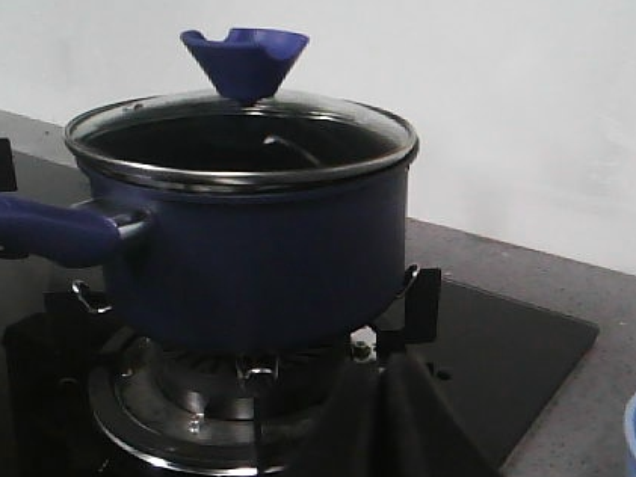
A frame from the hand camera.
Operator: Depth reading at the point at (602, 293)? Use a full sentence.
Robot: The point at (602, 293) appears at a camera distance of 526 mm.
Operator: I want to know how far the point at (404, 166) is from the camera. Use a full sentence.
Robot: The point at (404, 166) is at a depth of 353 mm.
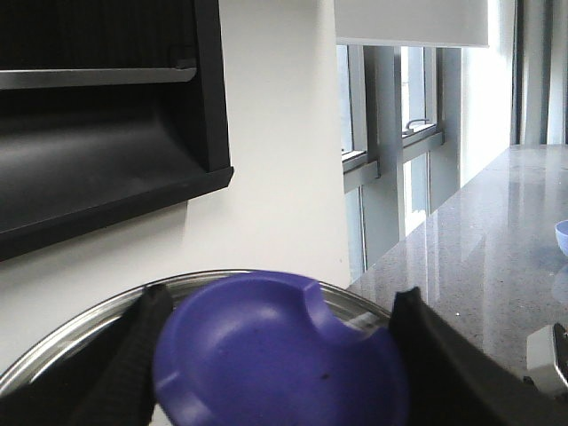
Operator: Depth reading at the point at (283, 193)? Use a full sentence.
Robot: The point at (283, 193) appears at a camera distance of 711 mm.
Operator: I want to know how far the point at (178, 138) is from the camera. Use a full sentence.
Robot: The point at (178, 138) is at a depth of 475 mm.
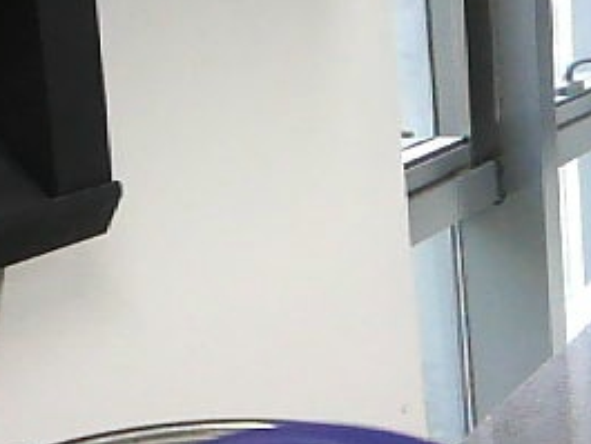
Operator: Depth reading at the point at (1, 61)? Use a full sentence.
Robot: The point at (1, 61) appears at a camera distance of 465 mm.
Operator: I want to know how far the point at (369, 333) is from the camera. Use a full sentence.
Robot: The point at (369, 333) is at a depth of 836 mm.
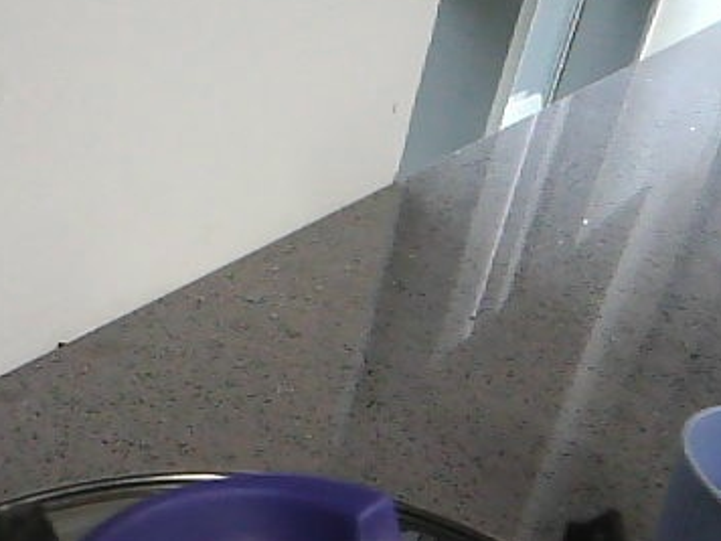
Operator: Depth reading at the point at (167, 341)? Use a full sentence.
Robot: The point at (167, 341) appears at a camera distance of 531 mm.
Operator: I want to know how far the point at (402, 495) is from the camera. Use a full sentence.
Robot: The point at (402, 495) is at a depth of 463 mm.
